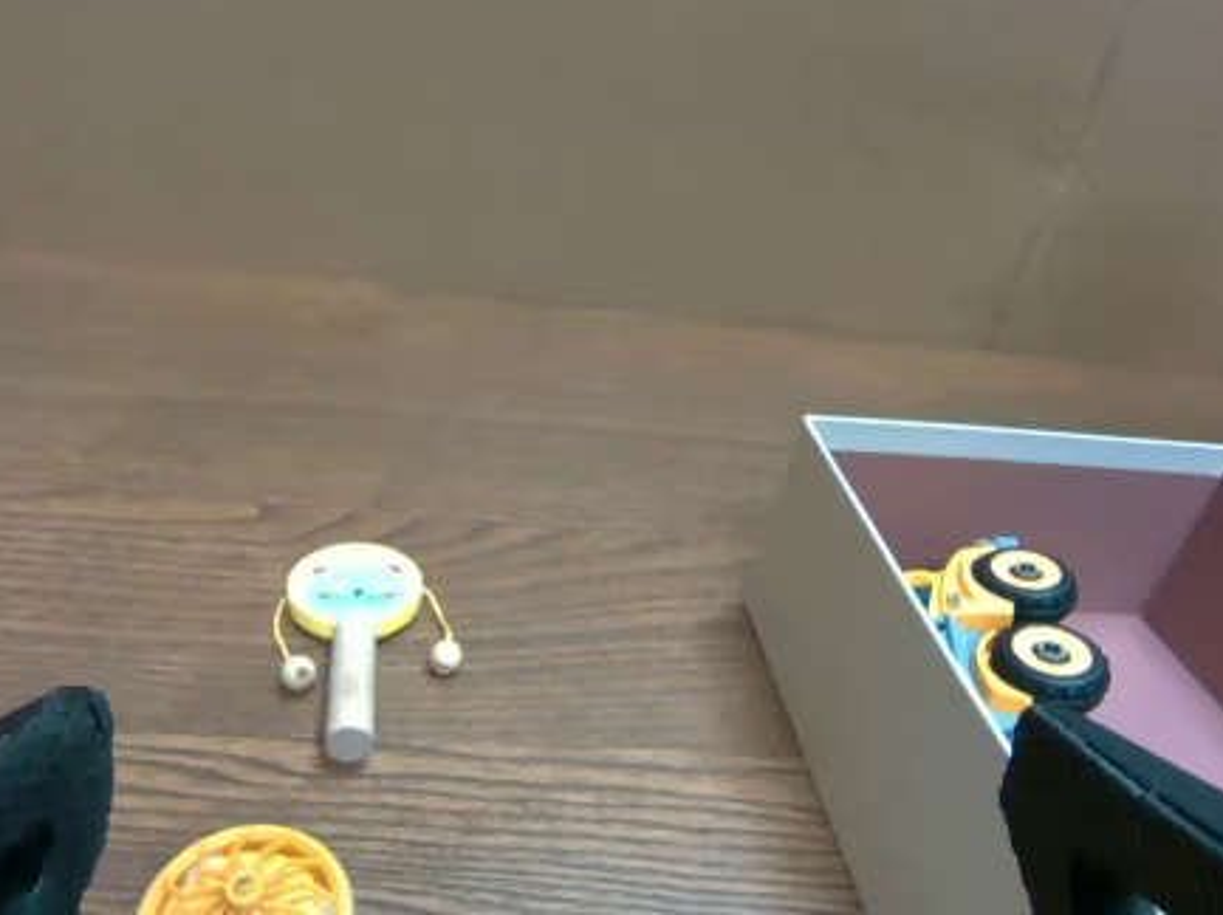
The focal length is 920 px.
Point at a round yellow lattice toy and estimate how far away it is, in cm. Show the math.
Position in the image: (258, 871)
Endpoints: (162, 869), (343, 869)
Size in the image = 343 − 162 = 181 px
Actual size ≈ 4.4 cm
Depth = focal length × actual size ÷ size in the image = 920 × 4.4 ÷ 181 = 22.4 cm
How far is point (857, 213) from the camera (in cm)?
60.4
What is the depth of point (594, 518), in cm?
41.9
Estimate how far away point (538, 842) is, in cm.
27.4
